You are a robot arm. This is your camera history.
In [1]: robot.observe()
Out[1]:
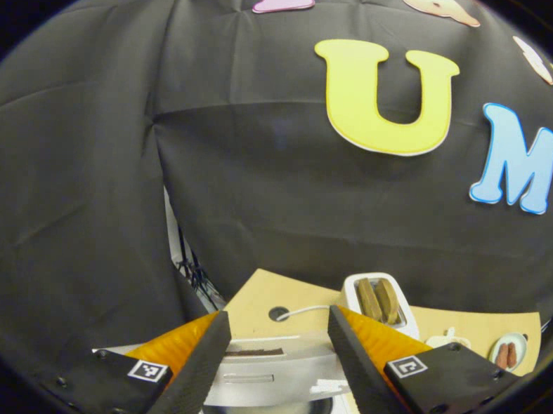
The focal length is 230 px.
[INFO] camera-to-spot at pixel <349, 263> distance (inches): 24
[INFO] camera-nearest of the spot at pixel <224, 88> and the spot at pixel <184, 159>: spot at pixel <224, 88>
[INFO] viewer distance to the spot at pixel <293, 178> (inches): 22
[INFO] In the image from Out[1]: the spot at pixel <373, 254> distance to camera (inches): 23
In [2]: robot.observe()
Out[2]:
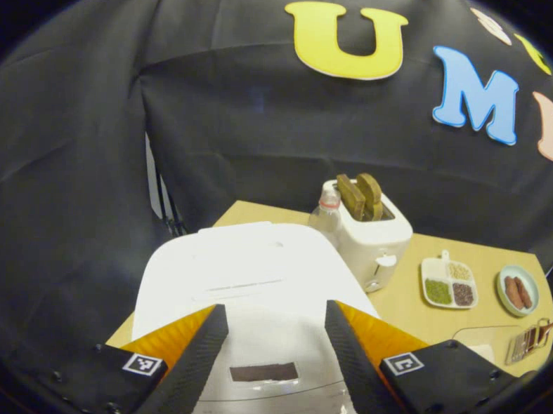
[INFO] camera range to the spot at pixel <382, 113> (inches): 20
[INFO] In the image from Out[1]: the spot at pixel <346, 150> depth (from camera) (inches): 20
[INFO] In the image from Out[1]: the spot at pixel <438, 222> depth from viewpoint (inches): 19
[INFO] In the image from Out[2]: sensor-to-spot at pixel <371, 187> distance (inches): 15
